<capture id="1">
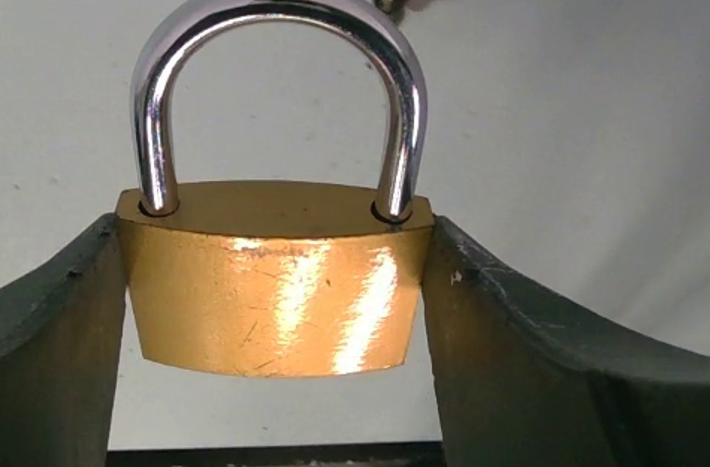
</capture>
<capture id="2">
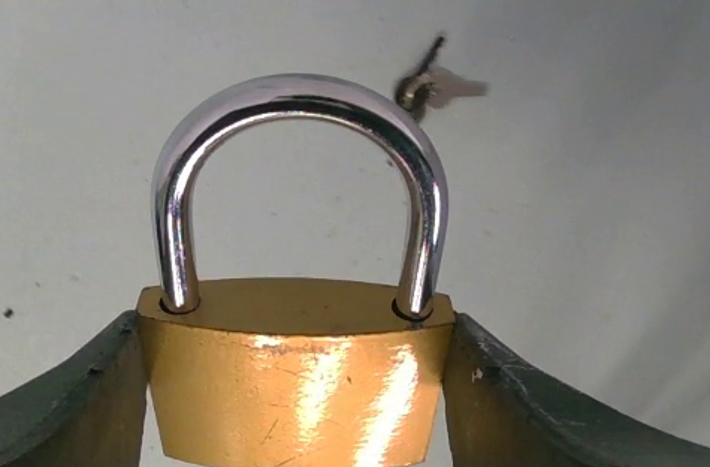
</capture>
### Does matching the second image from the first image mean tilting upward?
yes

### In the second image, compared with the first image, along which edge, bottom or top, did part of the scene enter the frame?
top

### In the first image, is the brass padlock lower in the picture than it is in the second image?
no

